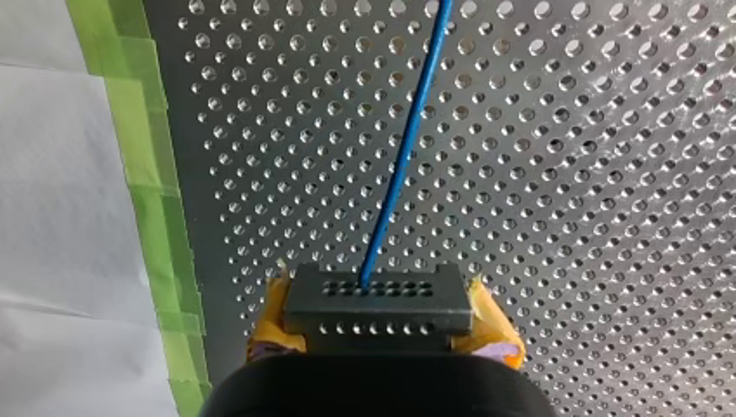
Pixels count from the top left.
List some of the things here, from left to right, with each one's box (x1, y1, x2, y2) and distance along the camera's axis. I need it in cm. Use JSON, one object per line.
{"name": "white paper sheet", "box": [0, 0, 87, 73], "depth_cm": 33.7}
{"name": "white paper sheet", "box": [0, 66, 177, 417], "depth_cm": 50.7}
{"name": "green tape", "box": [68, 0, 212, 417], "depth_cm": 32.9}

